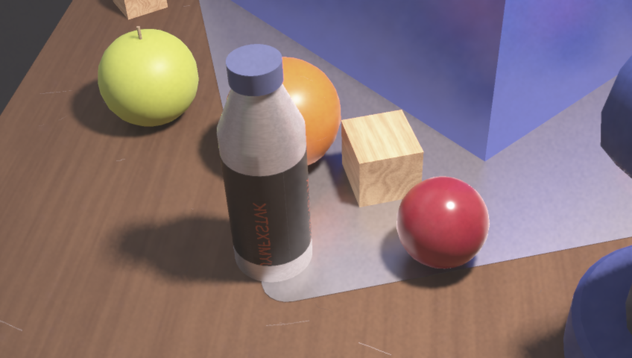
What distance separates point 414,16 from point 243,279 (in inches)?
8.66

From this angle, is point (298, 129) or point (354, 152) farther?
point (354, 152)

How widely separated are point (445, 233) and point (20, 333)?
0.854 ft

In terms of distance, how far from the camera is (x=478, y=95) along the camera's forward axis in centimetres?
57.5

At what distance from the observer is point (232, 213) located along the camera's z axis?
0.499 meters

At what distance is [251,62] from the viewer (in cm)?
44.2

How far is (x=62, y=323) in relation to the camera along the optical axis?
0.507 meters

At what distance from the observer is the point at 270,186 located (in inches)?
18.53

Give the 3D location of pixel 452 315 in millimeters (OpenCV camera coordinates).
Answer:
(82, 82, 501)

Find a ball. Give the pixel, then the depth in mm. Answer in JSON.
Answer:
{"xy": [443, 222], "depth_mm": 490}

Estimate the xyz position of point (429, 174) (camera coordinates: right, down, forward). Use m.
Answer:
(0.081, -0.003, 0.594)

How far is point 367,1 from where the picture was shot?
0.624 meters

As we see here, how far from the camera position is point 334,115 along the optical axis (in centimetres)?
57.2

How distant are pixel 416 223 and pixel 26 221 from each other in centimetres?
27.0

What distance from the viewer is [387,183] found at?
563 millimetres

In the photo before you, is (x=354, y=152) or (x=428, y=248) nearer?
(x=428, y=248)

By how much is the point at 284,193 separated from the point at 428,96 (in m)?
0.186

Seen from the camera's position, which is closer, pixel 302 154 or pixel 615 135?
pixel 615 135
